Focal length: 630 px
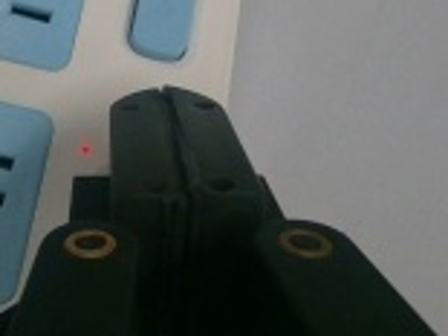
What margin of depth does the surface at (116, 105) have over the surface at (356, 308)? 4.9 cm
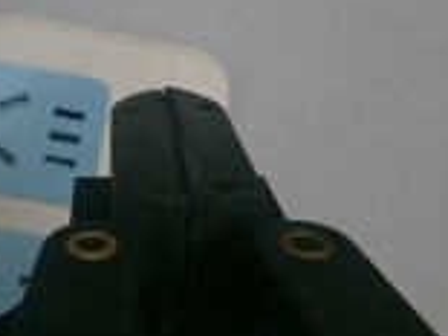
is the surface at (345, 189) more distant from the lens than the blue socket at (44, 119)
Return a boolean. true
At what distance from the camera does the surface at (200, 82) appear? 16.9 cm
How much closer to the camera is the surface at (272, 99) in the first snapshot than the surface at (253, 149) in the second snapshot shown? 3.8 cm
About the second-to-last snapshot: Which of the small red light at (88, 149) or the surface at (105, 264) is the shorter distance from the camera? the surface at (105, 264)
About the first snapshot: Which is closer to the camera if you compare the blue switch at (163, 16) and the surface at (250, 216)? the surface at (250, 216)
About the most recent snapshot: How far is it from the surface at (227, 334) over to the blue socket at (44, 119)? 8.9 cm
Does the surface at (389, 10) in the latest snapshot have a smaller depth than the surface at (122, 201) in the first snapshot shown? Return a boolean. false
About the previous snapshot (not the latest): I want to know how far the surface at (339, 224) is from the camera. 15.8 cm
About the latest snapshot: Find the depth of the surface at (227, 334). 8.5 cm
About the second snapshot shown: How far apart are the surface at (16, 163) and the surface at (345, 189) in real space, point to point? 10.2 cm
